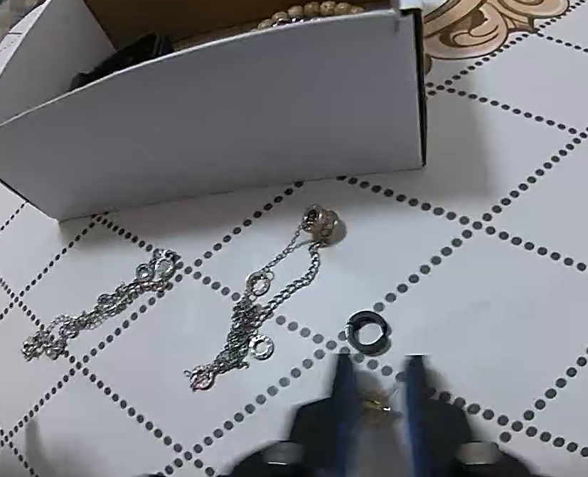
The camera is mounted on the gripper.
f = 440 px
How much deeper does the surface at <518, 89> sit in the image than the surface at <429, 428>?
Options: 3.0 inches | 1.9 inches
3.0 inches
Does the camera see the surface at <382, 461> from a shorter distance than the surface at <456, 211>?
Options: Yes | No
Yes
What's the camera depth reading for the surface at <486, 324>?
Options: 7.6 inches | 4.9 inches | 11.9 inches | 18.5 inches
4.9 inches
